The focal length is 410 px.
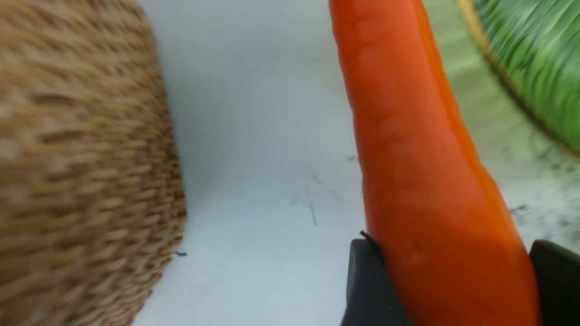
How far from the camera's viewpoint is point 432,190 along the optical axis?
10.2 centimetres

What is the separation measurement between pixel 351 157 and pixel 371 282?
7.6cm

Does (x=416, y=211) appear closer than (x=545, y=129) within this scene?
Yes

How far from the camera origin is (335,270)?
161 millimetres

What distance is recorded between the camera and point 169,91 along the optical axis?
161mm

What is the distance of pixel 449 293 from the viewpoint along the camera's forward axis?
96mm

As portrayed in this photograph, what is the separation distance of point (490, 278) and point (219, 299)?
4.00 inches

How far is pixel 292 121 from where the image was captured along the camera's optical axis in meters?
0.161

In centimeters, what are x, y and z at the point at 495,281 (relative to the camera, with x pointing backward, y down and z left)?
(-9.6, 2.6, -4.7)

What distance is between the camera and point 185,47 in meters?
0.162

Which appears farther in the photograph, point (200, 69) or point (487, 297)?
point (200, 69)

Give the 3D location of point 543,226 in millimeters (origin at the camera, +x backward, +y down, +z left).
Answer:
(-161, 23, -98)

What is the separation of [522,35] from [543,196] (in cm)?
6.3

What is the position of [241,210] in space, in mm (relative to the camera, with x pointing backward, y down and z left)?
(-161, 17, 21)

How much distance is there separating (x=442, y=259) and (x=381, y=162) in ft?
0.093

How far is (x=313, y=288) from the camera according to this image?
161 millimetres

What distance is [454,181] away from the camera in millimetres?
101

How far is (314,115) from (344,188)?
0.102 ft

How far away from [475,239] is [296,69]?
94 millimetres

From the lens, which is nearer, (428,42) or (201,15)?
(428,42)

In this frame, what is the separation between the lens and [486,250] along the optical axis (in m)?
0.098
